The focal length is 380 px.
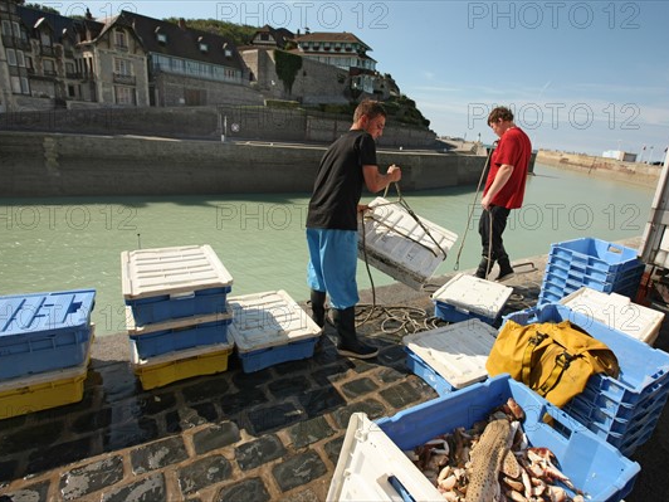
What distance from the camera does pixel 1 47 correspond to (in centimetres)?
3024

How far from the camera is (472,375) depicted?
3408mm

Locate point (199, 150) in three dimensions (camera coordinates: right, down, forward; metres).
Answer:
(-7.20, -5.38, 20.46)

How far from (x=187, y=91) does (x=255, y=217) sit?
85.1 ft

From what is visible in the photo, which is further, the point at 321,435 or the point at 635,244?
the point at 635,244

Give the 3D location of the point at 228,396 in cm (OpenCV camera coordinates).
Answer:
(-91, 125, 327)

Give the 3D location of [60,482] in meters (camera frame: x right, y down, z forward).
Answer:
(-1.70, 1.44, 2.40)

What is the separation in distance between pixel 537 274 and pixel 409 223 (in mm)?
3715

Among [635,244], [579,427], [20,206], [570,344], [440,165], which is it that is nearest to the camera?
[579,427]

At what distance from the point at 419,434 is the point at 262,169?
21.4 m

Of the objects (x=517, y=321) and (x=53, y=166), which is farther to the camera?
(x=53, y=166)

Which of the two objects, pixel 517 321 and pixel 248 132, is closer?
pixel 517 321

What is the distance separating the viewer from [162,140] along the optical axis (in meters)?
19.8

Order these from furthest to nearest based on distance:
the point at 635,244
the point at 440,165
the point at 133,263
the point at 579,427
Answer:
the point at 440,165
the point at 635,244
the point at 133,263
the point at 579,427

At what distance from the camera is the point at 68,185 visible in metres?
17.8

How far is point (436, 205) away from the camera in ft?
76.8

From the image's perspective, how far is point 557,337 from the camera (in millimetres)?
2909

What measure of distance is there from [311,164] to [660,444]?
2209 cm

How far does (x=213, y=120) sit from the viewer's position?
29374 mm

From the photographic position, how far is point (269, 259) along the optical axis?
10643 millimetres

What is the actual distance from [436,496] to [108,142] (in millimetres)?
21217

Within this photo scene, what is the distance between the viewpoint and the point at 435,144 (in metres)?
48.2

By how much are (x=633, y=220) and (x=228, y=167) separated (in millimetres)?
25739
